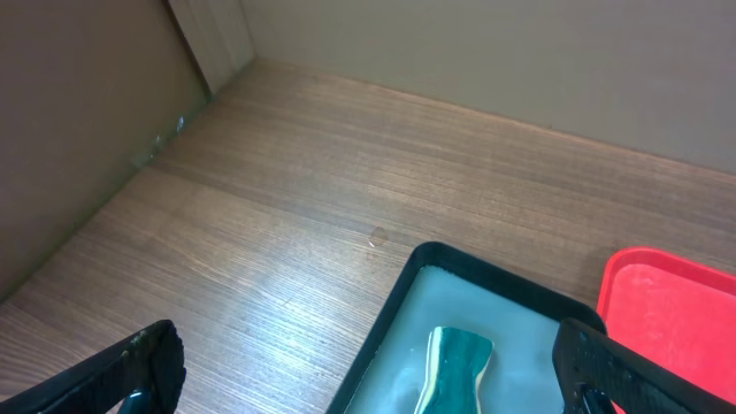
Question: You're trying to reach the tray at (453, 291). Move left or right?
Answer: right

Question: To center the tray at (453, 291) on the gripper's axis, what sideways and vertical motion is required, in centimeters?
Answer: right by 9.0 cm, down by 18.2 cm

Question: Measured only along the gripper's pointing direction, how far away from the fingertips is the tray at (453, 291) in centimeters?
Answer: 24.6 cm

